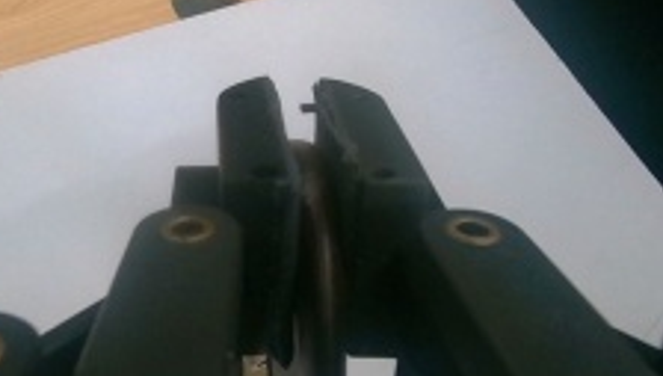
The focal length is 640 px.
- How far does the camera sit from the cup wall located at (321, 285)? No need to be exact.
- 89 millimeters
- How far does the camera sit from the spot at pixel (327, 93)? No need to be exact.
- 115 millimeters
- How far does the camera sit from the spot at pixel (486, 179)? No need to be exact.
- 414 millimeters
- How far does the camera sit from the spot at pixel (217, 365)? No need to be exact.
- 58 millimeters
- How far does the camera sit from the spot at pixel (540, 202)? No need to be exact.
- 431 millimeters
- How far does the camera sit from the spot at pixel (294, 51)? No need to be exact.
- 378 millimeters
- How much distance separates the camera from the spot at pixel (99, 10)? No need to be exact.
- 342 millimeters
